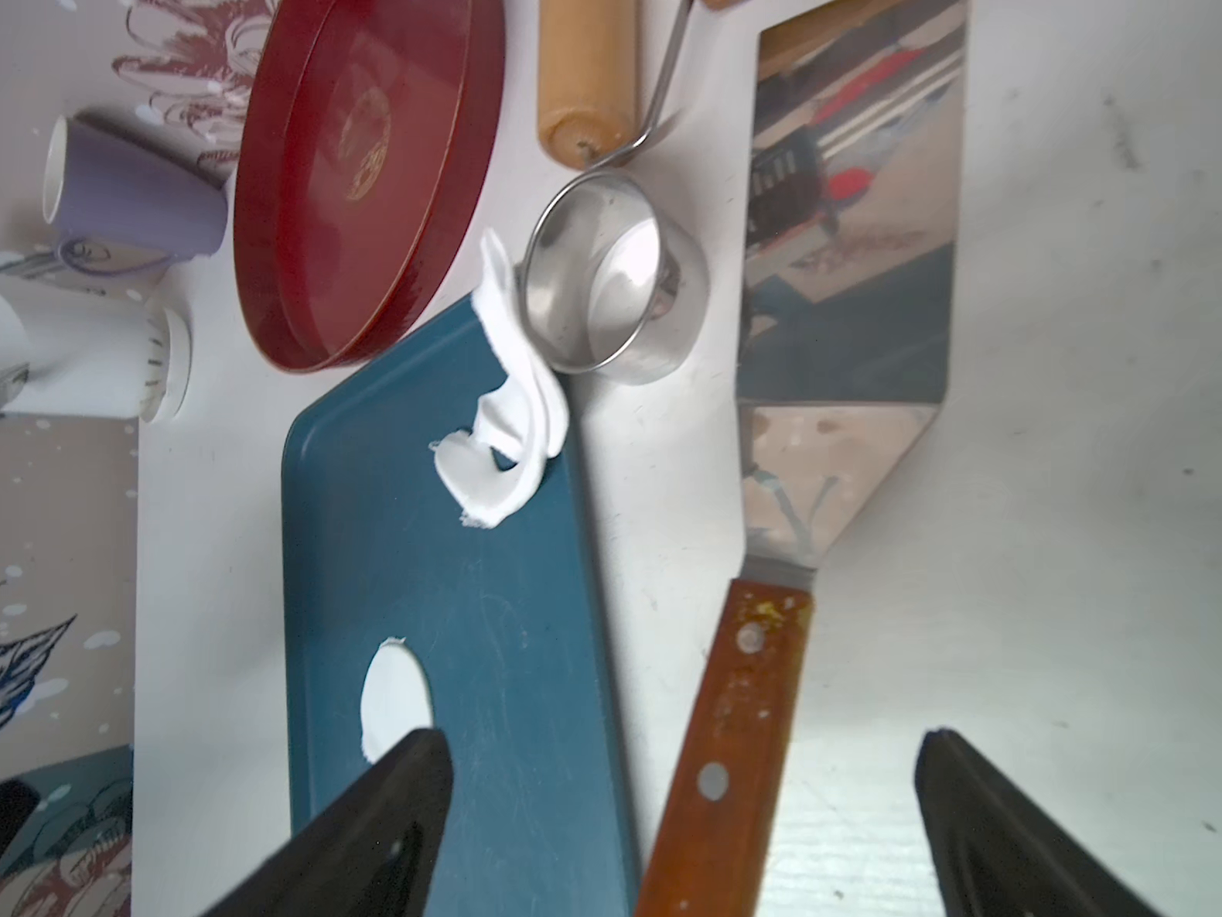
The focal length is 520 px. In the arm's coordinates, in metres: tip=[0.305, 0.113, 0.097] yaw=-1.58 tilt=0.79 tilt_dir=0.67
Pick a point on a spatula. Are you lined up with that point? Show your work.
Spatula: at (766, 613)
Where the gripper would land if lowered vertically: (755, 708)
Offset right in the picture ~ -0.001 m
Offset up in the picture ~ 0.018 m
Picture right, in the arm's axes = (cos(yaw), sin(yaw)) = (cos(-1.58), sin(-1.58)) = (-0.009, -1.000)
Picture up, in the arm's axes = (-sin(yaw), cos(yaw)) = (1.000, -0.009)
Move = offset right * picture right + offset up * picture up = -0.001 * (-0.009, -1.000) + 0.018 * (1.000, -0.009) = (0.018, 0.001) m
Goal = tip + move = (0.305, 0.113) + (0.018, 0.001) = (0.323, 0.114) m
Distance to move = sqrt(0.018**2 + 0.001**2) = 0.018 m
Lined up (within 0.02 m)? 0.018 < 0.02, so yes
